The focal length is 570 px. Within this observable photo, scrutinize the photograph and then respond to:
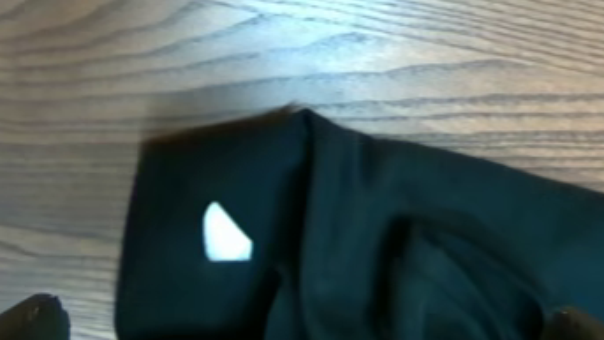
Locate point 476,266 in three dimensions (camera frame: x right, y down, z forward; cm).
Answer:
(9.7, 5.4, 32.2)

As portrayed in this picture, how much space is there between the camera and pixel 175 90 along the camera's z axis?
28.1cm

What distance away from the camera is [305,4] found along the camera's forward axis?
0.925 feet

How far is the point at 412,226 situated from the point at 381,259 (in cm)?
2.5

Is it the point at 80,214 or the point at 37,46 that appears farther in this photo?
the point at 80,214

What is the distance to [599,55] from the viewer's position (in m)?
0.319

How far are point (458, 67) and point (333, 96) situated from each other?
0.232 feet

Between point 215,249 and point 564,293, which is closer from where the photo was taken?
point 215,249

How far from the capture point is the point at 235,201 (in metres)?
0.297

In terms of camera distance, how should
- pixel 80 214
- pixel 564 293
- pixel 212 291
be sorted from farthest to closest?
pixel 564 293 → pixel 212 291 → pixel 80 214

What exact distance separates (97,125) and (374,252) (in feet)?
0.515

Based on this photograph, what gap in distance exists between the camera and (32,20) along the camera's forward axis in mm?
261

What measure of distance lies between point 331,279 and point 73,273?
0.133 metres

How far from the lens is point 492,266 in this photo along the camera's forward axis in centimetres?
32.5

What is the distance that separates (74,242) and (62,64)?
88 mm

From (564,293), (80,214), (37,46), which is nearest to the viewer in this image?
(37,46)

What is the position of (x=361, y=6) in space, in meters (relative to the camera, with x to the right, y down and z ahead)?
(0.031, -0.084, 0.287)

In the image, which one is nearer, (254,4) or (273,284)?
(254,4)

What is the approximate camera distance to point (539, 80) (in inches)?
12.42

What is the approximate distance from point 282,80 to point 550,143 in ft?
0.525

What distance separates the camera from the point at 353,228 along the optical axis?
0.308 m

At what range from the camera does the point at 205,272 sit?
30.4cm

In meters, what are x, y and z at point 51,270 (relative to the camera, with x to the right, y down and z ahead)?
(-0.125, 0.050, 0.291)
